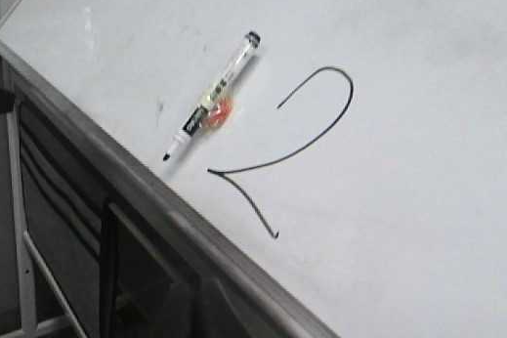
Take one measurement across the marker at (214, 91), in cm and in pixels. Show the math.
Real size ≈ 13.9 cm
Opposite edges: (164, 160), (257, 34)
Size in pixels = √((257 - 164)² + (160 - 34)²) = 157 px
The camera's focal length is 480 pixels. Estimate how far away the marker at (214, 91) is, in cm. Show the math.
Depth = focal length · real size / size in pixels = 480 · 13.9 / 157 = 42.5 cm
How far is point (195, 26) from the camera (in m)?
0.521
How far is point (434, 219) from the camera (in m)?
0.291
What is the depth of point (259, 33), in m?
0.457
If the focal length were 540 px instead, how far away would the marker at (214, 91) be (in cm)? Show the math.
Depth = focal length · real size / size in pixels = 540 · 13.9 / 157 = 47.8 cm
